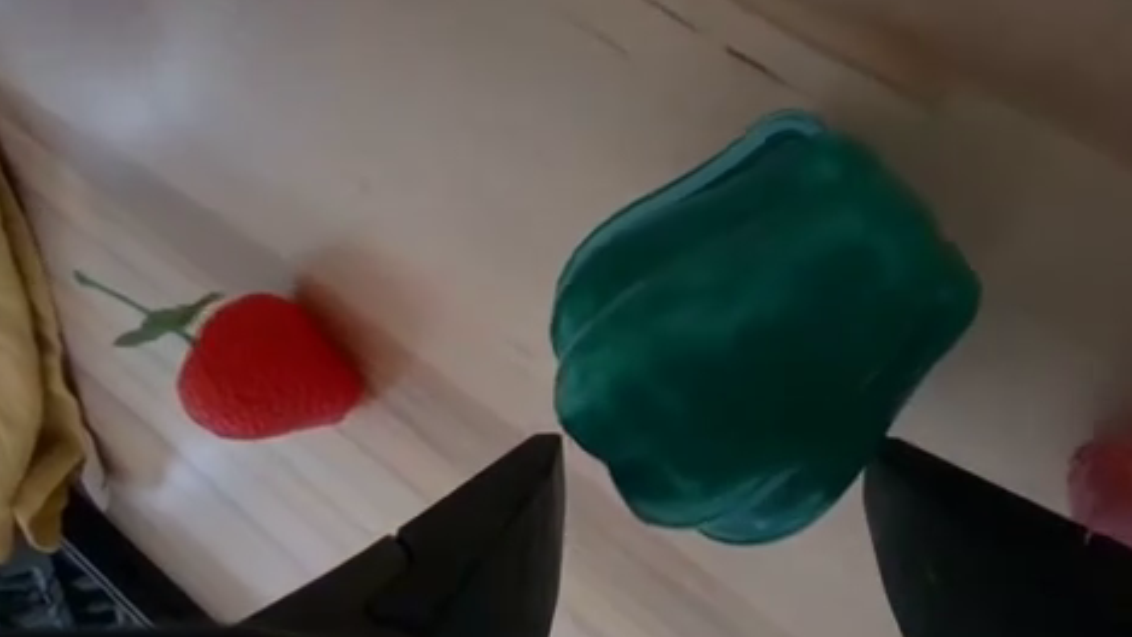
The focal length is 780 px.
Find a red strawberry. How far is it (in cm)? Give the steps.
Location: (271, 382)
Edge pixels: (208, 428), (223, 304)
Apparent span = sqrt((223 - 208)**2 + (428 - 304)**2) = 125 px
Real span ~ 3.1 cm
Depth = focal length * real span / apparent span = 780 * 3.1 / 125 = 19.3 cm
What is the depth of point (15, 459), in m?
0.349
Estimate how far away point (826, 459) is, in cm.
9.1
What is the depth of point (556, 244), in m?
0.142
